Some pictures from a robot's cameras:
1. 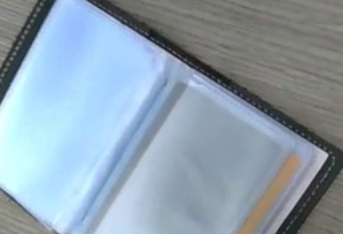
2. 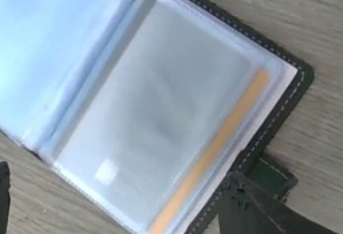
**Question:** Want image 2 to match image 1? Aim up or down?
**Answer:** up

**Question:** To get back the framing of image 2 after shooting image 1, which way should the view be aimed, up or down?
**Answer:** down

